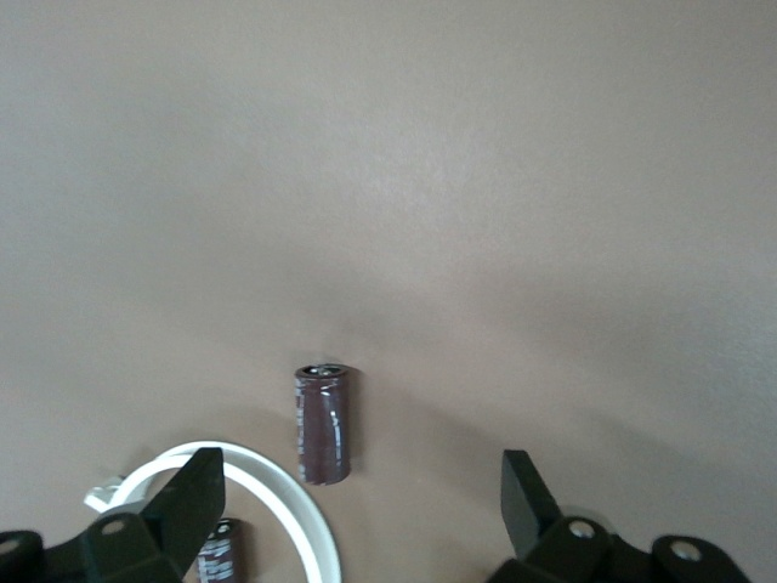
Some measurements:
The dark brown capacitor @ (x=323, y=424) and the smaller capacitor @ (x=216, y=553) are 0.116 m apart.
The estimated length of the dark brown capacitor @ (x=323, y=424) is 0.065 m.
To fit around the dark brown capacitor @ (x=323, y=424), the fingers should spread 0.028 m.
In this image, the depth of the dark brown capacitor @ (x=323, y=424) is roughly 0.256 m.
The smaller capacitor @ (x=216, y=553) has a depth from the camera of 0.285 m.
